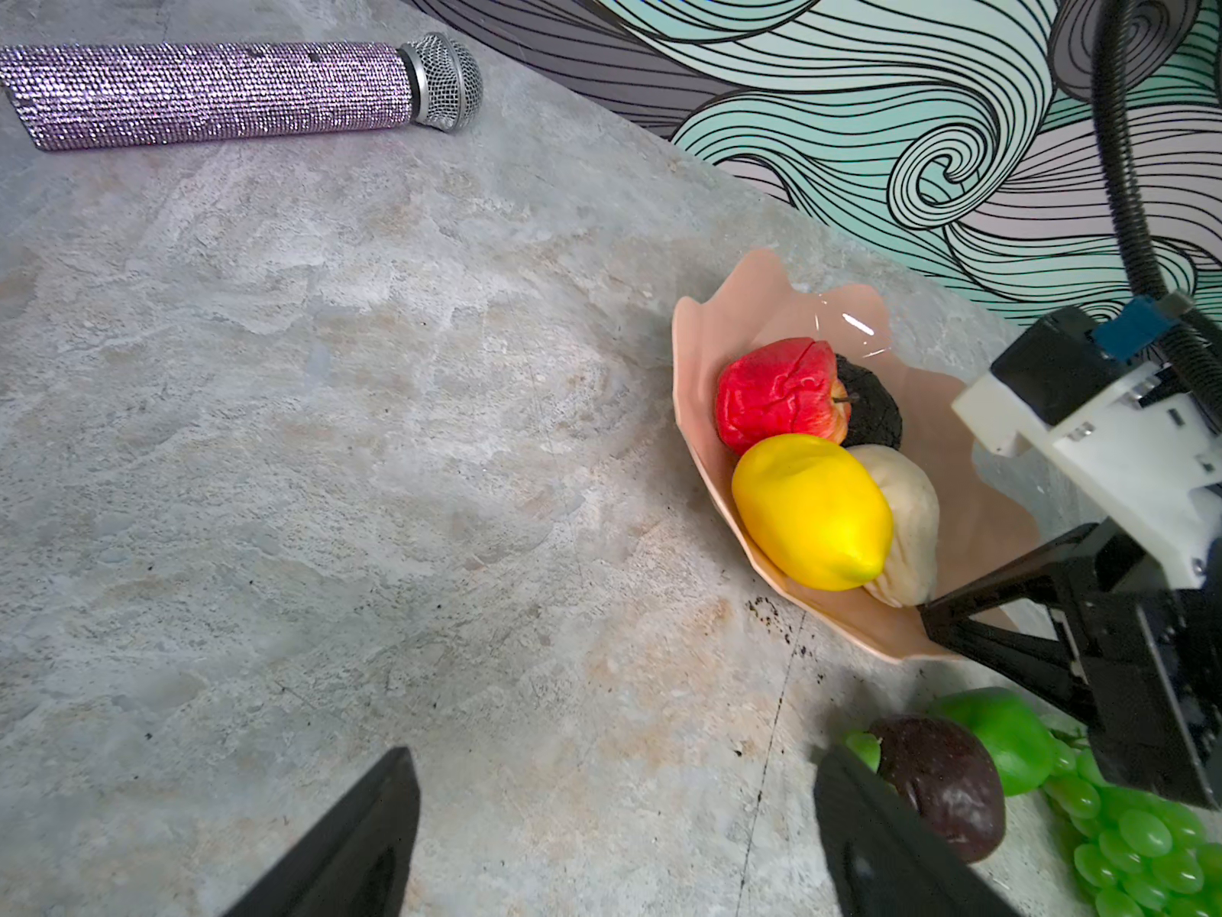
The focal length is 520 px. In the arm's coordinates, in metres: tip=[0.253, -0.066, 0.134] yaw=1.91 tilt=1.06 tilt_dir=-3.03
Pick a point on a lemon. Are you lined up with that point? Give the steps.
Lemon: pixel (808, 498)
Where the gripper would land if lowered straight down: (484, 792)
Error right in the image ≈ 0.118 m
Error up in the image ≈ 0.105 m
Image right, in the arm's axes = (cos(yaw), sin(yaw)) = (cos(1.91), sin(1.91)) = (-0.333, 0.943)
Image up, in the arm's axes = (-sin(yaw), cos(yaw)) = (-0.943, -0.333)
Move = error right · image right + error up · image up = 0.118 · (-0.333, 0.943) + 0.105 · (-0.943, -0.333) = (-0.138, 0.076) m
Goal = tip + move = (0.253, -0.066) + (-0.138, 0.076) = (0.115, 0.010) m
Length of the move = √((-0.138)² + 0.076²) = 0.158 m
Lined up (within 0.02 m)? 0.158 ≥ 0.02, so no
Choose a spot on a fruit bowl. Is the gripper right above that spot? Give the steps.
Fruit bowl: pixel (758, 313)
Where the gripper would land if lowered straight down: (484, 792)
Error right in the image ≈ 0.136 m
Error up in the image ≈ 0.249 m
Image right, in the arm's axes = (cos(yaw), sin(yaw)) = (cos(1.91), sin(1.91)) = (-0.333, 0.943)
Image up, in the arm's axes = (-sin(yaw), cos(yaw)) = (-0.943, -0.333)
Move = error right · image right + error up · image up = 0.136 · (-0.333, 0.943) + 0.249 · (-0.943, -0.333) = (-0.280, 0.045) m
Goal = tip + move = (0.253, -0.066) + (-0.280, 0.045) = (-0.027, -0.021) m
Length of the move = √((-0.280)² + 0.045²) = 0.284 m
Lined up (within 0.02 m)? 0.284 ≥ 0.02, so no
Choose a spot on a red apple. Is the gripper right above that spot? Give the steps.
Red apple: pixel (783, 393)
Where the gripper would land if lowered straight down: (484, 792)
Error right in the image ≈ 0.128 m
Error up in the image ≈ 0.173 m
Image right, in the arm's axes = (cos(yaw), sin(yaw)) = (cos(1.91), sin(1.91)) = (-0.333, 0.943)
Image up, in the arm's axes = (-sin(yaw), cos(yaw)) = (-0.943, -0.333)
Move = error right · image right + error up · image up = 0.128 · (-0.333, 0.943) + 0.173 · (-0.943, -0.333) = (-0.206, 0.063) m
Goal = tip + move = (0.253, -0.066) + (-0.206, 0.063) = (0.047, -0.003) m
Length of the move = √((-0.206)² + 0.063²) = 0.215 m
Lined up (within 0.02 m)? 0.215 ≥ 0.02, so no
